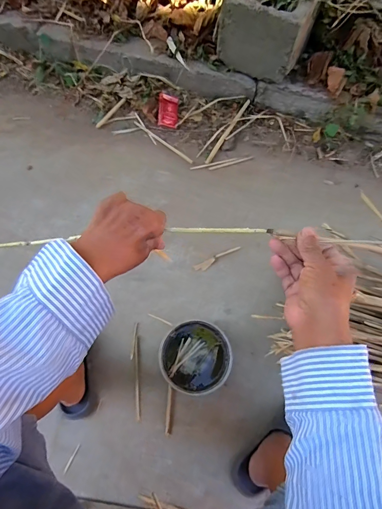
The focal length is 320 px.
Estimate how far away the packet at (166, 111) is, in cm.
95.5
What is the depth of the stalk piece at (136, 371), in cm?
77.9
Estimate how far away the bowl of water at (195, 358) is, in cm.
75.4
